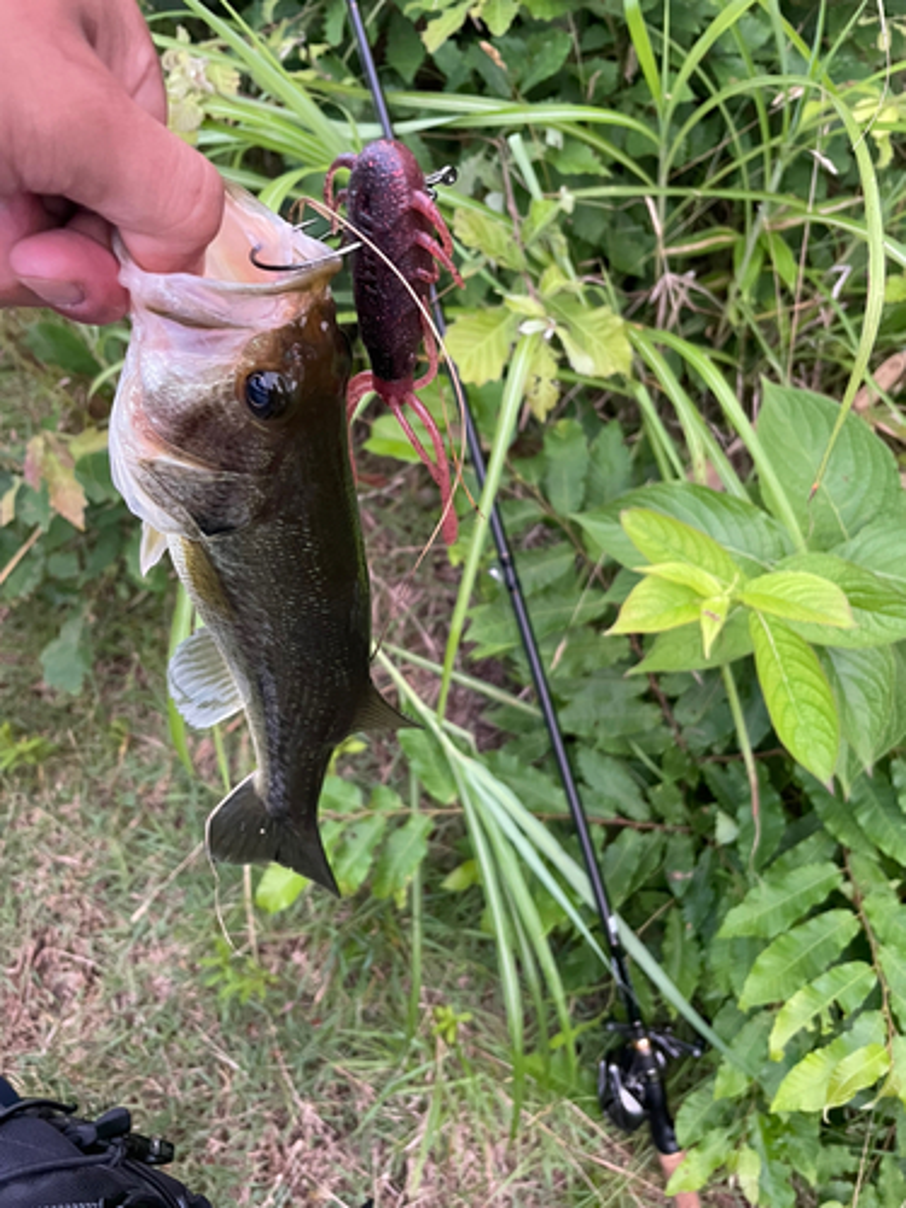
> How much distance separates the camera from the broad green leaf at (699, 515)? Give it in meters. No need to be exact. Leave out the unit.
0.44
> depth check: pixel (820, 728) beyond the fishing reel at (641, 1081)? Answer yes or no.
No
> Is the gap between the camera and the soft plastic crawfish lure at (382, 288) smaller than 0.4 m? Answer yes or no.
Yes
